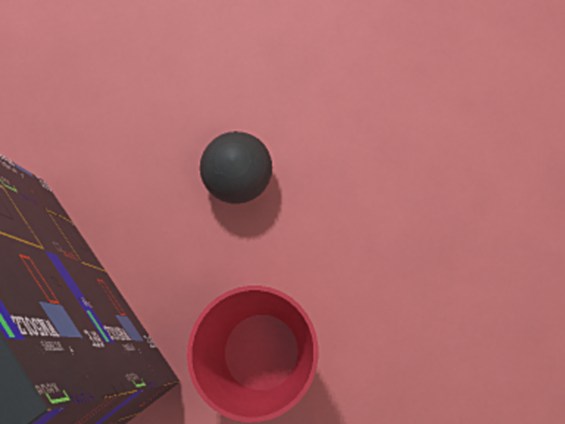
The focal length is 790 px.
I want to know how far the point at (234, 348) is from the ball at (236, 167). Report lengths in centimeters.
13.4 centimeters
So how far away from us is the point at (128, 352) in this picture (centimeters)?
50.4 centimeters
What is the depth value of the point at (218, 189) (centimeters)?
57.7 centimeters
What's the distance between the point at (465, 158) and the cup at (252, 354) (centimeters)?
22.1 centimeters
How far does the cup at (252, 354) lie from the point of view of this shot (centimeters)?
59.5 centimeters
